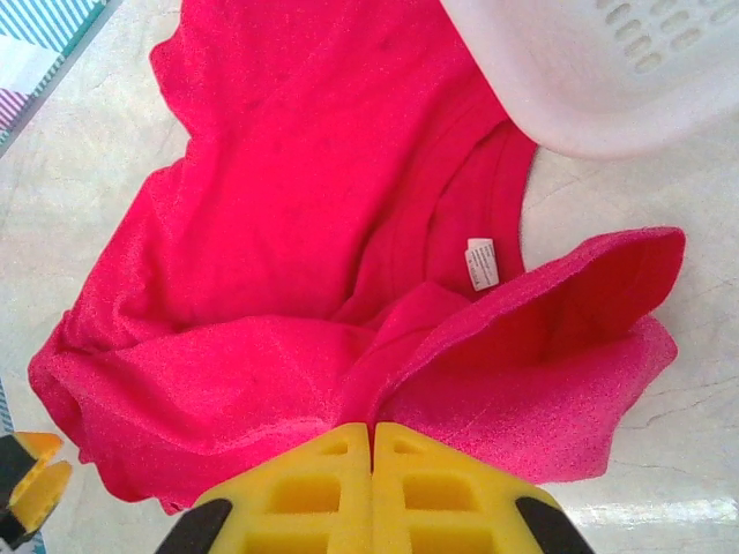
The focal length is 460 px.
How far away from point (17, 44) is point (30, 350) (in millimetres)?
374

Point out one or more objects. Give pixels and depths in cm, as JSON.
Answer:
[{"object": "small white label", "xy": [482, 263], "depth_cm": 26.5}]

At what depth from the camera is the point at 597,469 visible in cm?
19.6

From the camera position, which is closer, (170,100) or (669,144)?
(669,144)

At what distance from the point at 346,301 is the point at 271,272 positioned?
0.235ft

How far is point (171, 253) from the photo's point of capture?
1.312ft

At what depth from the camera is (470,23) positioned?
0.155m

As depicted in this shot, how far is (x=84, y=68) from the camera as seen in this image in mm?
468

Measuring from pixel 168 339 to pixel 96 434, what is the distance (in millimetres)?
161

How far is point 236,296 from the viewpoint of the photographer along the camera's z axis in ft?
1.221

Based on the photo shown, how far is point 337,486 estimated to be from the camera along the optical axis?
0.070 meters

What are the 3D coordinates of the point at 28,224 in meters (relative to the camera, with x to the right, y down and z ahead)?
(-0.426, -0.069, 0.569)

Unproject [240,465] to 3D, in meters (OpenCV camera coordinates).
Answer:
(-0.100, 0.152, 0.367)

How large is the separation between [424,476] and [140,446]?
437 mm

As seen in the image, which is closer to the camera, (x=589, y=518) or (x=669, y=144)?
(x=669, y=144)

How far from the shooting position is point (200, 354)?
14.44 inches

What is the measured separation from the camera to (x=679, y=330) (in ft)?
0.721

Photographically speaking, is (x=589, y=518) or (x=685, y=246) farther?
(x=589, y=518)
